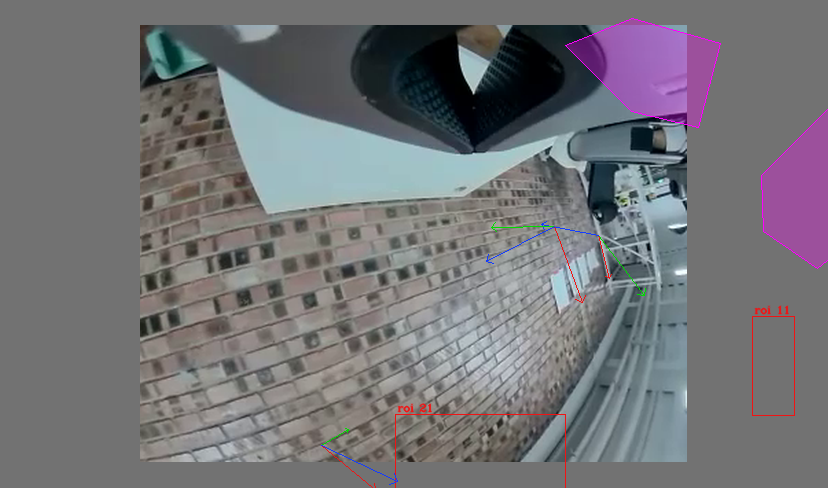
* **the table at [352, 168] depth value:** 54 cm
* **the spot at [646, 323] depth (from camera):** 162 cm
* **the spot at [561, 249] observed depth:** 137 cm
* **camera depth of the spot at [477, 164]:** 66 cm
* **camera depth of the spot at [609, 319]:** 173 cm
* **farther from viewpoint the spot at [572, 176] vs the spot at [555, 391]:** The spot at [572, 176]
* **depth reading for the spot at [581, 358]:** 128 cm
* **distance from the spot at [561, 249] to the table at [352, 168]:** 159 cm
